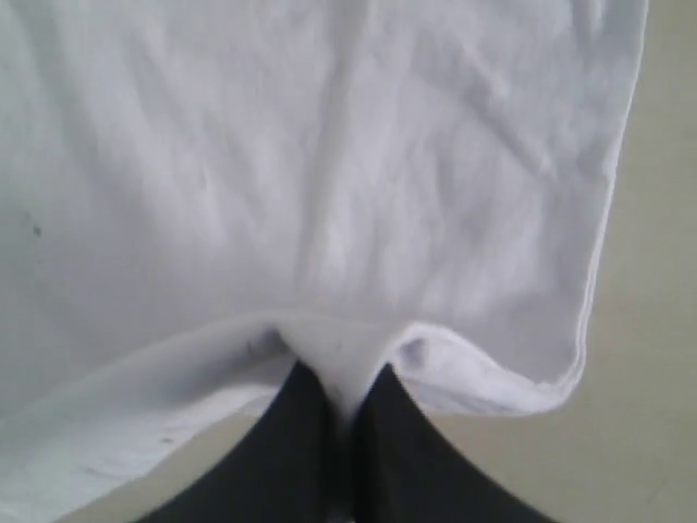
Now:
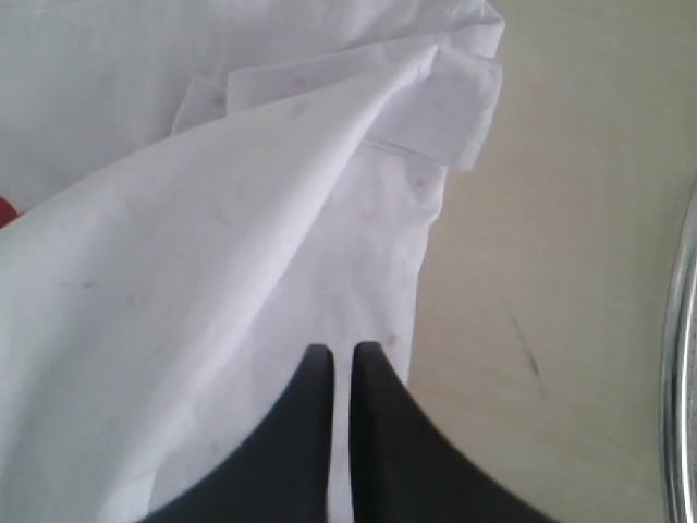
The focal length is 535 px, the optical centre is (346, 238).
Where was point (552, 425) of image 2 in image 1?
out of view
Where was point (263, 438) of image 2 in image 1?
on the gripper
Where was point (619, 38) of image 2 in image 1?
out of view
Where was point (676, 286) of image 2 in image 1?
out of view
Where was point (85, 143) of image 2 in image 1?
out of view
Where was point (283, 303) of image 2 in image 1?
out of view
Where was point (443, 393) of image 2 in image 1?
out of view
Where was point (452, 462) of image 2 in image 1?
on the gripper
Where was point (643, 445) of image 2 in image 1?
out of view
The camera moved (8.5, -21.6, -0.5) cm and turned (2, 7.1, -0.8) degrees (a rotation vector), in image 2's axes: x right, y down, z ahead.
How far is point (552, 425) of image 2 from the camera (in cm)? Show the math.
Same point in image 1: out of view, so can't triangulate
Depth ≈ 22.8 cm
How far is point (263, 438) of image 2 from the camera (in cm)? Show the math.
Same point in image 1: it moves with the camera, so can't triangulate
Depth ≈ 7.8 cm
